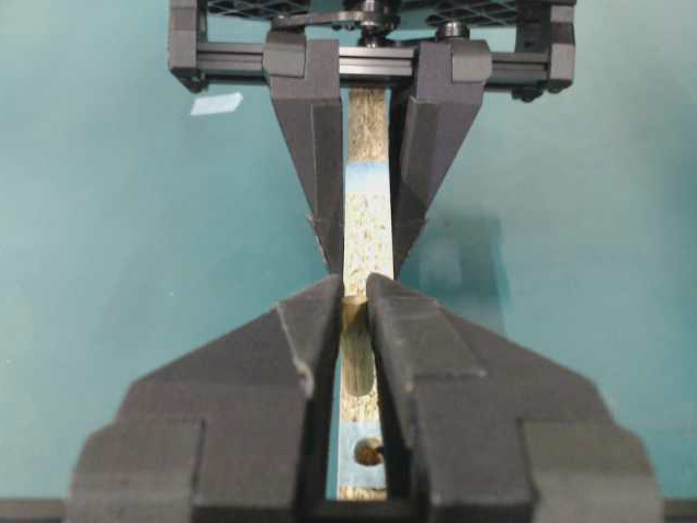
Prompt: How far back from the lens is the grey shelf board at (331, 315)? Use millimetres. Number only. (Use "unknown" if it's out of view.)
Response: unknown

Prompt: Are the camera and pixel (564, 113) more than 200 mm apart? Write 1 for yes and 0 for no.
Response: 1

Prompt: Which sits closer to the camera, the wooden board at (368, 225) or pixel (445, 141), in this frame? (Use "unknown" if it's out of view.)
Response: wooden board at (368, 225)

